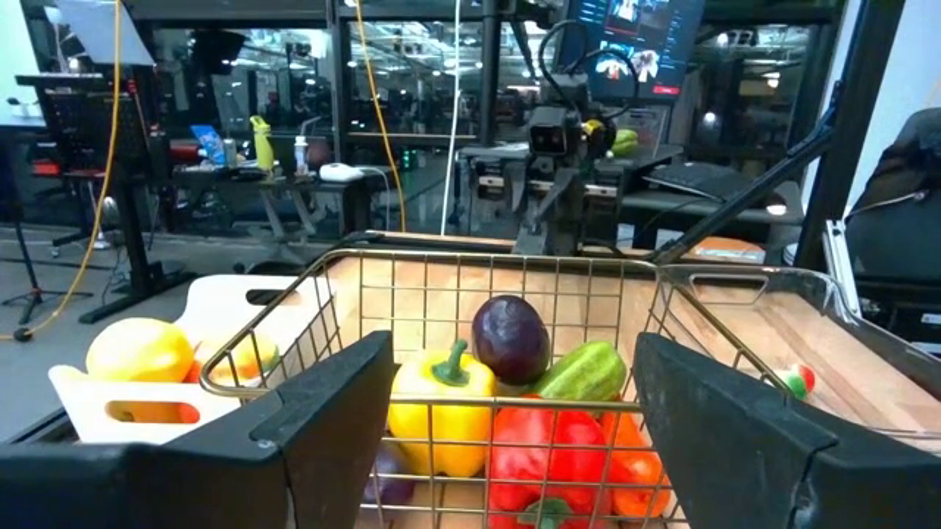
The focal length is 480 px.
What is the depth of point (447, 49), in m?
3.48
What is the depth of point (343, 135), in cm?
341.9
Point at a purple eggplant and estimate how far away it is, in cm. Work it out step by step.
Location: (512, 338)
Endpoints: (479, 308), (544, 372)
Size in the image = sqrt((544 - 479)^2 + (372 - 308)^2) = 91 px
Real size ≈ 6.7 cm
Distance from the camera = focal length * real size / size in the image = 480 * 6.7 / 91 = 35.3 cm
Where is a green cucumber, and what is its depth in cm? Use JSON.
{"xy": [590, 372], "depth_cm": 36.0}
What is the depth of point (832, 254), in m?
0.67
